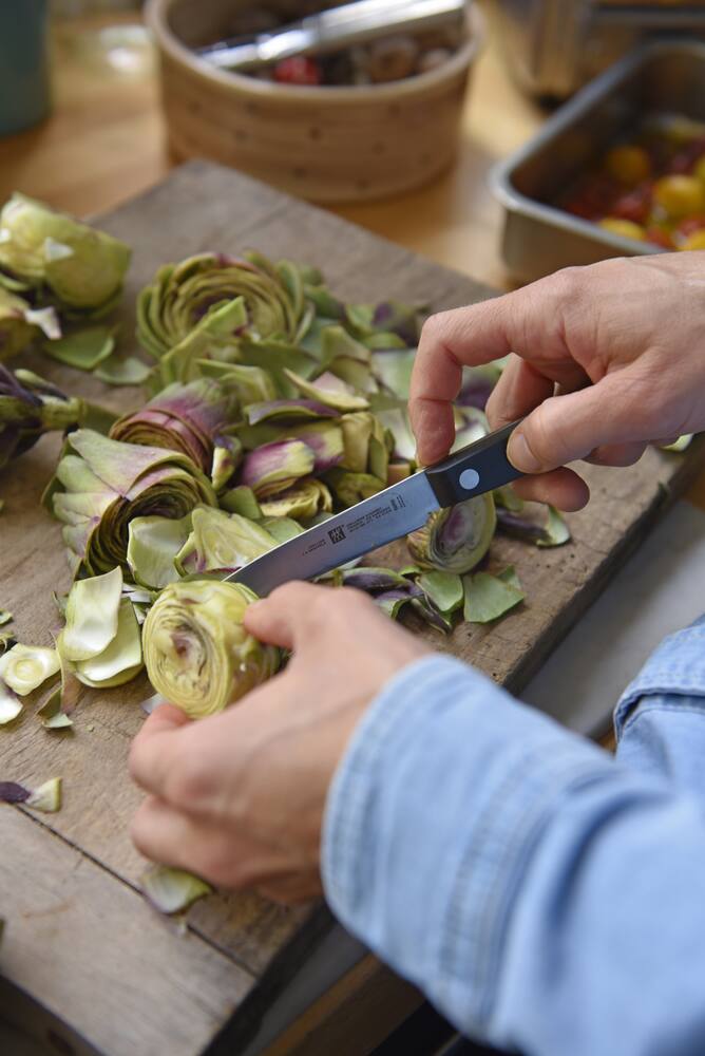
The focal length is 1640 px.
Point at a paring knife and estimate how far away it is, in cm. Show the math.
Location: (384, 514)
Edges: (236, 582), (517, 423)
Size in the image = sqrt((517 - 236)**2 + (582 - 423)**2) = 323 px
Real size ~ 13.1 cm
Distance = focal length * real size / size in the image = 1640 * 13.1 / 323 = 66.5 cm
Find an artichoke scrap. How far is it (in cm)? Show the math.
Location: (117, 494)
Edges: (58, 517), (197, 467)
Size in the image = sqrt((197 - 58)**2 + (517 - 467)**2) = 148 px
Real size ~ 6.4 cm
Distance = focal length * real size / size in the image = 1640 * 6.4 / 148 = 70.9 cm
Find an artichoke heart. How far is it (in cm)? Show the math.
Location: (204, 646)
Edges: (183, 582), (224, 706)
Size in the image = sqrt((224 - 183)**2 + (706 - 582)**2) = 131 px
Real size ~ 5.0 cm
Distance = focal length * real size / size in the image = 1640 * 5.0 / 131 = 62.6 cm
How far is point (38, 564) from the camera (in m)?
0.714
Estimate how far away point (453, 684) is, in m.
0.528
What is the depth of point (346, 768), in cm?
51.7
